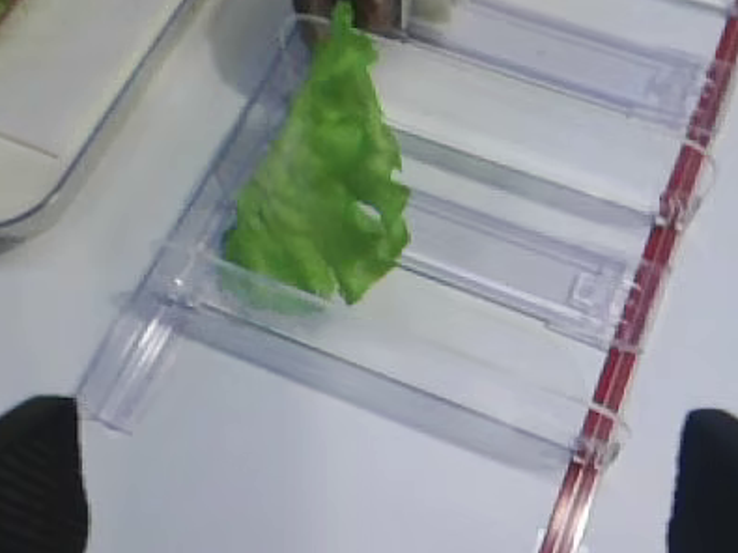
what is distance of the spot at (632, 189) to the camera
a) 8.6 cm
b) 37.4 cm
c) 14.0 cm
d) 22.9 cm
b) 37.4 cm
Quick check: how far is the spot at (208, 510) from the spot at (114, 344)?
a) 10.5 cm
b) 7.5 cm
b) 7.5 cm
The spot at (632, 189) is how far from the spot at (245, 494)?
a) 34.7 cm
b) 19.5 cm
b) 19.5 cm
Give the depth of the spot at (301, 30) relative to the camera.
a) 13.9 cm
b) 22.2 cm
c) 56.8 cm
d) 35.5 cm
d) 35.5 cm
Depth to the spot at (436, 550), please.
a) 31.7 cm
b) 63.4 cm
a) 31.7 cm
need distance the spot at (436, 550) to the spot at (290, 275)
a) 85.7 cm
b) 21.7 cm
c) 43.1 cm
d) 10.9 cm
d) 10.9 cm
